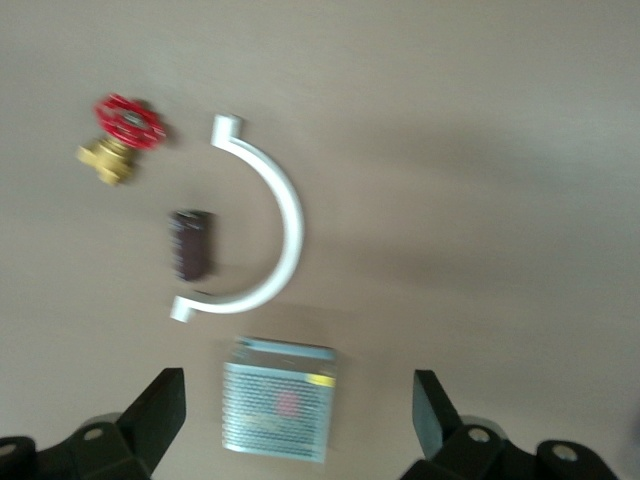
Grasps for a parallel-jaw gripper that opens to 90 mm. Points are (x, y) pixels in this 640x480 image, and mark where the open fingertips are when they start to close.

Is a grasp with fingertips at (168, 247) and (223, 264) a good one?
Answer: Yes

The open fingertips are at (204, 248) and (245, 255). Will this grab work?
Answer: No

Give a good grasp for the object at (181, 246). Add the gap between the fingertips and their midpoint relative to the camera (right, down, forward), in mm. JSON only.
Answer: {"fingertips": [[165, 251], [227, 242]], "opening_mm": 62, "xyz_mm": [-120, 2, 365]}

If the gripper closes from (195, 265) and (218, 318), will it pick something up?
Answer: No

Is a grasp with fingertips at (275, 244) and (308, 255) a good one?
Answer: Yes

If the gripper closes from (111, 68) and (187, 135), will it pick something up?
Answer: No

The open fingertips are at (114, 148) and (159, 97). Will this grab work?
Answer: Yes

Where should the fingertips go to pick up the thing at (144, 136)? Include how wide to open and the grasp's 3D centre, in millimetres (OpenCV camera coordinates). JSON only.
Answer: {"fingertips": [[97, 91], [174, 155]], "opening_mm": 78, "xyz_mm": [-155, -100, 319]}

